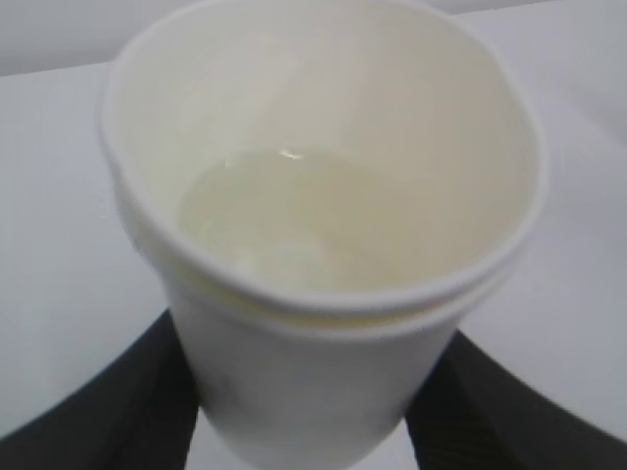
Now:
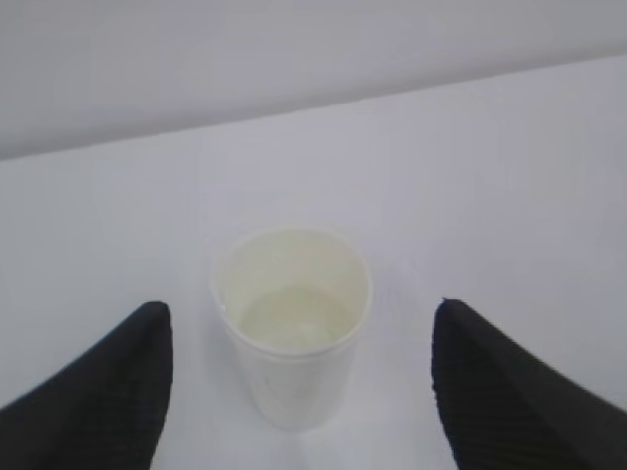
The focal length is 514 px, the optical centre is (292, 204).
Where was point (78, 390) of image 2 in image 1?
on the gripper
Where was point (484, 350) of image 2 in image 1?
on the gripper
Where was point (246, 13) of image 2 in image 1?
out of view
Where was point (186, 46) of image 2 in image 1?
out of view
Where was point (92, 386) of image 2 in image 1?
on the gripper
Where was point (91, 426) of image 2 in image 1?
on the gripper
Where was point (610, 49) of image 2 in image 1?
out of view
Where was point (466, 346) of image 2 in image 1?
on the gripper
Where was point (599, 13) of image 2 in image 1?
out of view
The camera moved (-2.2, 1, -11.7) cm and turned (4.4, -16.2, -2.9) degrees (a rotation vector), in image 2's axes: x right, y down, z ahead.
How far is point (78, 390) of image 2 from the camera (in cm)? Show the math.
Match in image 1: it moves with the camera, so can't triangulate
Depth by eye ≈ 8.2 cm
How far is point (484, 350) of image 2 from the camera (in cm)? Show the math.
Match in image 1: it moves with the camera, so can't triangulate
Depth by eye ≈ 9.2 cm
